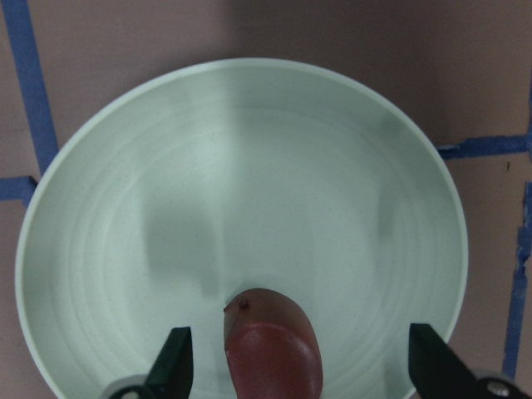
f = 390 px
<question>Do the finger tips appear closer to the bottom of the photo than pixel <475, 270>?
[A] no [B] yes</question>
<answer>[B] yes</answer>
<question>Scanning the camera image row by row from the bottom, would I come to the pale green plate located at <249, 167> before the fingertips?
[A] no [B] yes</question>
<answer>[A] no</answer>
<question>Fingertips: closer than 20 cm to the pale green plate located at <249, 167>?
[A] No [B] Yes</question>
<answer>[B] Yes</answer>
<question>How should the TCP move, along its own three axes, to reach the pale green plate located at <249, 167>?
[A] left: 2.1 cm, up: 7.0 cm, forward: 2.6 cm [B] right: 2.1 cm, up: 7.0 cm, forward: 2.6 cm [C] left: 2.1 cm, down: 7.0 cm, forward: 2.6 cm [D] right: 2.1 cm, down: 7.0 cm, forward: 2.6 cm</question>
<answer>[A] left: 2.1 cm, up: 7.0 cm, forward: 2.6 cm</answer>
